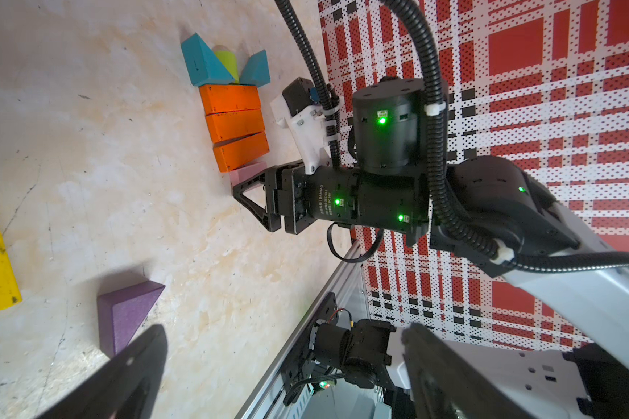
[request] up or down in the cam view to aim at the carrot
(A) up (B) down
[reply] (A)
